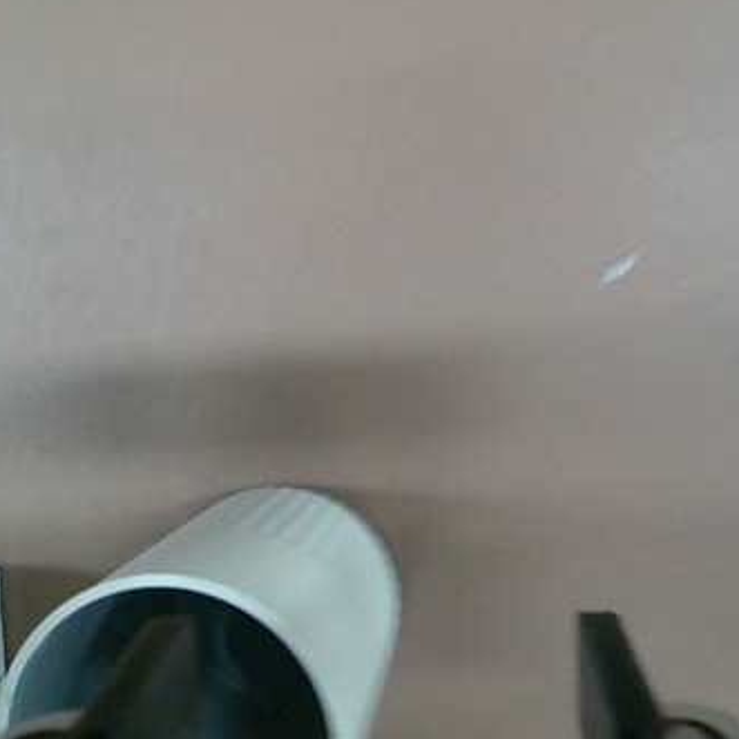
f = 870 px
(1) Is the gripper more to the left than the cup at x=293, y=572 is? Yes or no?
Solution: no
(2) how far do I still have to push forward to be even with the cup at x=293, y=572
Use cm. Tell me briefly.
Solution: Along the gripper's pointing direction, the cup at x=293, y=572 lies ahead of the fingertips by 5.0cm.
